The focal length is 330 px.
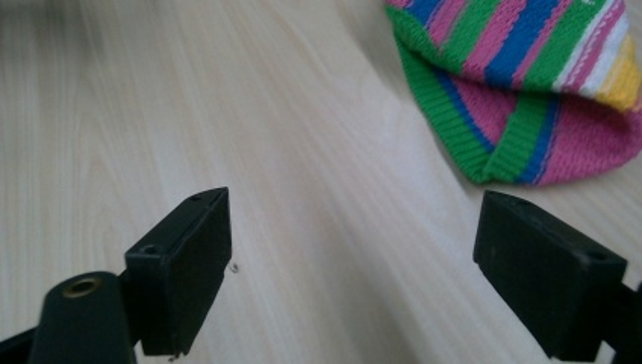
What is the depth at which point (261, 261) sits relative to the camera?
6.56 inches

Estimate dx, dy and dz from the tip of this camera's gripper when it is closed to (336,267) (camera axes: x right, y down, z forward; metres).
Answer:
(-0.001, 0.035, 0.048)

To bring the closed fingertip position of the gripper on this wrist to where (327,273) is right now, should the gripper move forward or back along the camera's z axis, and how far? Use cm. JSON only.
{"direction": "forward", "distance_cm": 4.7}

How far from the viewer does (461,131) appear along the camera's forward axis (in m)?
0.178

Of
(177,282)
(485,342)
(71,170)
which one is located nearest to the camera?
(177,282)

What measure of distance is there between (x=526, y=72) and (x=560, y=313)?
0.138 meters

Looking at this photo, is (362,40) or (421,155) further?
(362,40)

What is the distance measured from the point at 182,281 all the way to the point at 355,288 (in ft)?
0.339

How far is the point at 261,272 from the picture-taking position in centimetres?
16.4

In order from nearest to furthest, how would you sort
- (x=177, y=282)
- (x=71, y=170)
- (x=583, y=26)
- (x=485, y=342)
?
(x=177, y=282)
(x=485, y=342)
(x=583, y=26)
(x=71, y=170)

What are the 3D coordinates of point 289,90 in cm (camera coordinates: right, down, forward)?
(-2.0, -5.9, 21.3)

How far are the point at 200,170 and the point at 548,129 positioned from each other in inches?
7.55

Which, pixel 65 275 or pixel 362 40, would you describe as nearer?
pixel 65 275

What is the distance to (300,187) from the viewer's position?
18.2cm

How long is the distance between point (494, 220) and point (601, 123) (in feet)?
0.446

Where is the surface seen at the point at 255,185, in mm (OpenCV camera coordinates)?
(-37, 2, 186)

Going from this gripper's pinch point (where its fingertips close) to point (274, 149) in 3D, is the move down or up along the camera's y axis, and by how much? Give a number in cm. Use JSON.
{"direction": "up", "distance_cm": 2.6}

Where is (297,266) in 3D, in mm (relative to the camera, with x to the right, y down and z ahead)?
(-11, 42, 163)

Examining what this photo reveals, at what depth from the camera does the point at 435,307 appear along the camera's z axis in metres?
0.147

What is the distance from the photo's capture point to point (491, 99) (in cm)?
18.6

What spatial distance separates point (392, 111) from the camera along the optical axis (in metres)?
0.195

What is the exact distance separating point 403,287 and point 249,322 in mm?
74

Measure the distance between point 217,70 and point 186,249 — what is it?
19.0 cm

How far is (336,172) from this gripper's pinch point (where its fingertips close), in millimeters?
72

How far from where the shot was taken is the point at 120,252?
17.8 centimetres

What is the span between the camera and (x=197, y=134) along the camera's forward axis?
8.15 inches

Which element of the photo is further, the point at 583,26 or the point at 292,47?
the point at 292,47
